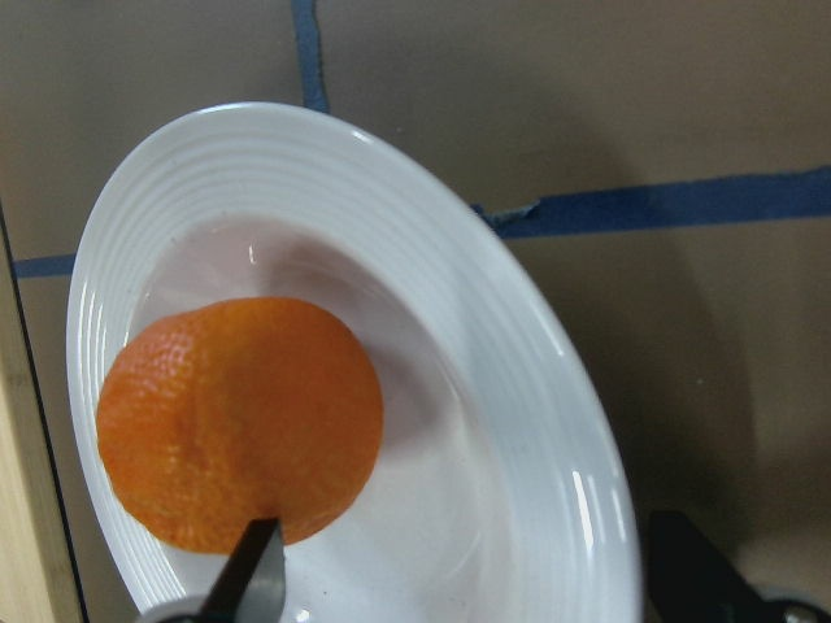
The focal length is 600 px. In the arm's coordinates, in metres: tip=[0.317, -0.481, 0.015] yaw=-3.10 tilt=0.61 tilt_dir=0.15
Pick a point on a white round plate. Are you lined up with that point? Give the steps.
White round plate: pixel (491, 513)
Going straight down, the gripper lands at: (478, 520)
Offset right in the picture ≈ 0.006 m
Offset up in the picture ≈ 0.005 m
Picture right, in the arm's axes = (cos(yaw), sin(yaw)) = (cos(-3.10), sin(-3.10)) = (-0.999, -0.042)
Picture up, in the arm's axes = (-sin(yaw), cos(yaw)) = (0.042, -0.999)
Move = offset right × picture right + offset up × picture up = 0.006 × (-0.999, -0.042) + 0.005 × (0.042, -0.999) = (-0.006, -0.005) m
Goal = tip + move = (0.317, -0.481) + (-0.006, -0.005) = (0.311, -0.486) m
Length of the move = √((-0.006)² + (-0.005)²) = 0.008 m
Lined up (within 0.02 m)? 0.008 < 0.02, so yes
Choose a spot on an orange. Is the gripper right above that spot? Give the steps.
Orange: pixel (240, 412)
Going straight down, the gripper lands at: (478, 520)
Offset right in the picture ≈ -0.034 m
Offset up in the picture ≈ 0.039 m
Picture right, in the arm's axes = (cos(yaw), sin(yaw)) = (cos(-3.10), sin(-3.10)) = (-0.999, -0.042)
Picture up, in the arm's axes = (-sin(yaw), cos(yaw)) = (0.042, -0.999)
Move = offset right × picture right + offset up × picture up = -0.034 × (-0.999, -0.042) + 0.039 × (0.042, -0.999) = (0.036, -0.038) m
Goal = tip + move = (0.317, -0.481) + (0.036, -0.038) = (0.353, -0.519) m
Length of the move = √(0.036² + (-0.038)²) = 0.052 m
Lined up (within 0.02 m)? 0.052 ≥ 0.02, so no
